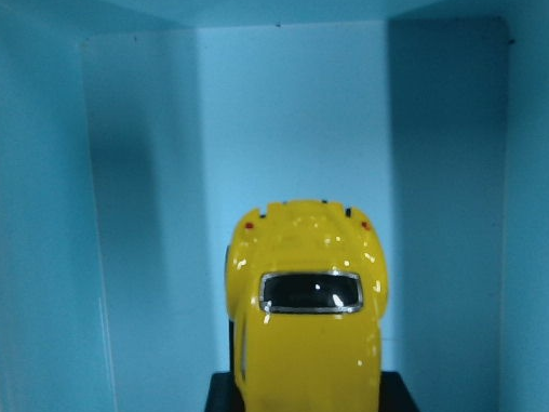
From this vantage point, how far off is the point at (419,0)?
That's 22.0cm.

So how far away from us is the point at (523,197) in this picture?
It's 24.0cm away.

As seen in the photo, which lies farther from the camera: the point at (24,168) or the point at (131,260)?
The point at (131,260) is the more distant one.

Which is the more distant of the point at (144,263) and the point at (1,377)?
That would be the point at (144,263).

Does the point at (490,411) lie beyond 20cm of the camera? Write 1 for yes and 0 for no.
1

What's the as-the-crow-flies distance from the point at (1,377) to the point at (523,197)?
approx 23.5cm

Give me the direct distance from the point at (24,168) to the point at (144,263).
Estimated: 8.0cm.

